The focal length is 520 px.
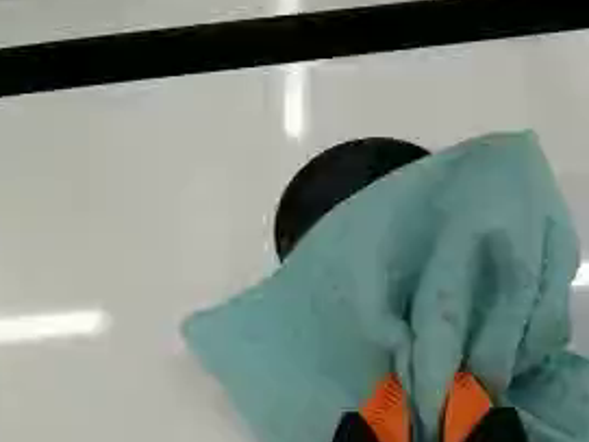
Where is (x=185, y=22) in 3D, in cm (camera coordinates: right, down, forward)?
(-5.3, -10.1, 31.3)

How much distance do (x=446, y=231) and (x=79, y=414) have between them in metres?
0.175

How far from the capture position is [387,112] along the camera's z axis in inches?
10.48

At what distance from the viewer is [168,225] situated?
0.869ft

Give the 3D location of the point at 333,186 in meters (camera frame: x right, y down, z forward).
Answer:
(0.019, -0.016, 0.253)

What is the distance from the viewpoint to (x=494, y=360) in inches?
5.58

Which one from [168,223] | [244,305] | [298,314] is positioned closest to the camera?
[298,314]

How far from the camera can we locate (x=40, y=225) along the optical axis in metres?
0.281

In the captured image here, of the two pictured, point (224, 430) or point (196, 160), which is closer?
point (224, 430)

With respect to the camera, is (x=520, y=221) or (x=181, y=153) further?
(x=181, y=153)

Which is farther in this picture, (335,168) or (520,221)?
(335,168)

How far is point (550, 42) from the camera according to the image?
0.862 ft

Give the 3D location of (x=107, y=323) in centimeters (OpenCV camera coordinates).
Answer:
(-8.0, 4.6, 24.9)

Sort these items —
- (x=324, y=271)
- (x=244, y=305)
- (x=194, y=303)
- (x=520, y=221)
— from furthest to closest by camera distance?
(x=194, y=303), (x=244, y=305), (x=324, y=271), (x=520, y=221)

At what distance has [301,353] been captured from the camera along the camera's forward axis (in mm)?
190

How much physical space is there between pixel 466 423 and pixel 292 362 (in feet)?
0.278

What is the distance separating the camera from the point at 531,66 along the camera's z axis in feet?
0.849

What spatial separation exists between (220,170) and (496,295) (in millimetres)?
163

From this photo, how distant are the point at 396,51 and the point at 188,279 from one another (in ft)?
0.510

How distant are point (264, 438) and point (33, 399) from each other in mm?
105

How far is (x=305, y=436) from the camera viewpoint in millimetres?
187

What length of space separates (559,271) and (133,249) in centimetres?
19.1

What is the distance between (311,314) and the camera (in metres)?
0.184
